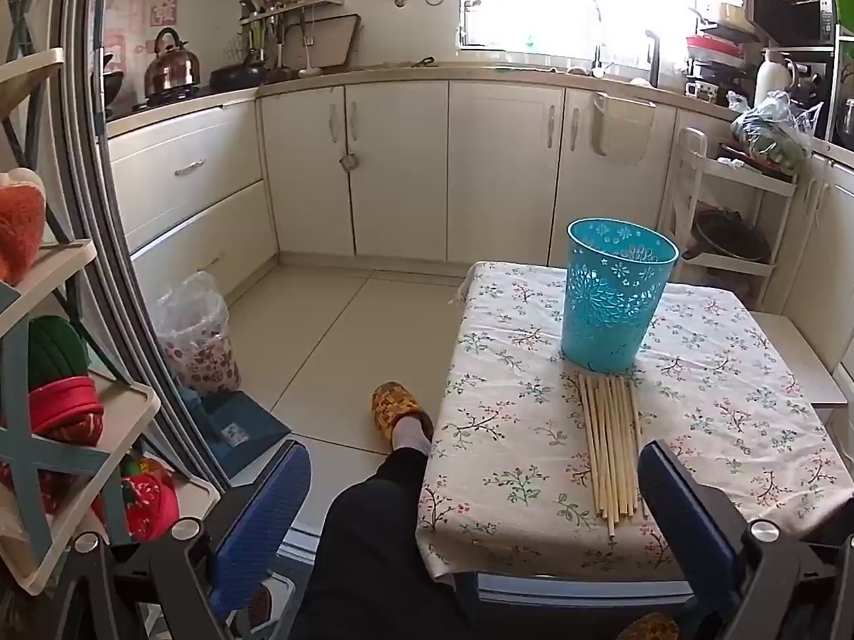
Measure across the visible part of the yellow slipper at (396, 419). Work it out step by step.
Physical span: about 11.4 cm
Edges: (380, 432), (417, 403)
Span in pixels = sqrt((417 - 380)^2 + (432 - 403)^2) = 47 px
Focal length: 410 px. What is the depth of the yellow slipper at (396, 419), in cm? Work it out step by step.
Distance = focal length * physical span / span in pixels = 410 * 11.4 / 47 = 99.4 cm
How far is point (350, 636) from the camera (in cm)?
23.1
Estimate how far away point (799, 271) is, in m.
0.90
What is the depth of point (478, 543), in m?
0.30
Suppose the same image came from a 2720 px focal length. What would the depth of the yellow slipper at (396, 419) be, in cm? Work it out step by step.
Distance = focal length * physical span / span in pixels = 2720 * 11.4 / 47 = 659.7 cm
